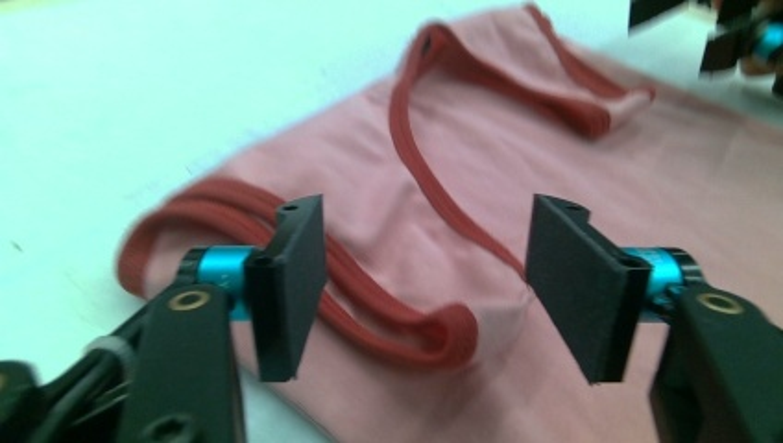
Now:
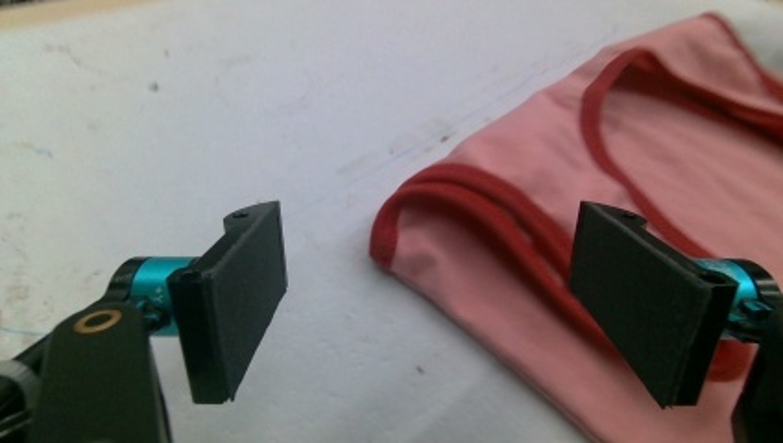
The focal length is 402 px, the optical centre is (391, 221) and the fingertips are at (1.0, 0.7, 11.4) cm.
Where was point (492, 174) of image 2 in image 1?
[252, 184]
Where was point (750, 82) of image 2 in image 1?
[553, 65]
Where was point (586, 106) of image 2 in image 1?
[395, 96]
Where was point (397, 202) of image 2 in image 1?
[150, 225]
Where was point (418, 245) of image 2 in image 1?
[169, 269]
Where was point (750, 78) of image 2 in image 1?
[553, 61]
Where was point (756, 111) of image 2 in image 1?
[554, 90]
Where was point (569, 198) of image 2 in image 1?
[346, 198]
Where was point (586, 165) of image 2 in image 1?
[387, 157]
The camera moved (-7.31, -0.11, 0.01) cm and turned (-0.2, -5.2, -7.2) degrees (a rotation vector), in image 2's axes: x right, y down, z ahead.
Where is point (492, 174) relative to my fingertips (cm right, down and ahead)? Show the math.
Match in image 1: (252, 184)
Lens distortion: small
Corrected for the turn = (252, 184) rotated by (0.2, 5.2, 7.2) degrees = (297, 169)
Disparity in x = 297 - 492 = -195 px
Pixels from centre = 297 - 391 = -94 px
Depth = (focal length · move right - pixels from centre · move ahead) / disparity = (402 · (-7.31) - (-94) · 0.01) / (-195) = (-2938.62 - (-0.94)) / (-195) = -2937.68 / (-195) = 15.1 cm
Right of the camera = (x - centre x) · depth / focal length = (492 - 391) · 15.1 / 402 = 3.8 cm
Down from the camera = (y - centre y) · depth / focal length = (174 - 221) · 15.1 / 402 = -1.8 cm
Offset = (right, down, depth) - fingertips = (3.8, -1.8, 15.1) - (1.0, 0.7, 11.4) = (2.8, -2.5, 3.7) cm
Between the fingers? no
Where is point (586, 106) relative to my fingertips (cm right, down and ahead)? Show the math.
Match in image 1: (395, 96)
Lens distortion: small
Corrected for the turn = (395, 96) rotated by (0.2, 5.2, 7.2) degrees = (447, 97)
Disparity in x = 447 - 586 = -139 px
Pixels from centre = 447 - 391 = 56 px
Depth = (focal length · move right - pixels from centre · move ahead) / disparity = (402 · (-7.31) - 56 · 0.01) / (-139) = (-2938.62 - 0.56) / (-139) = -2939.18 / (-139) = 21.1 cm
Right of the camera = (x - centre x) · depth / focal length = (586 - 391) · 21.1 / 402 = 10.2 cm
Down from the camera = (y - centre y) · depth / focal length = (106 - 221) · 21.1 / 402 = -6.0 cm
Offset = (right, down, depth) - fingertips = (10.2, -6.0, 21.1) - (1.0, 0.7, 11.4) = (9.2, -6.7, 9.7) cm
Between the fingers? no
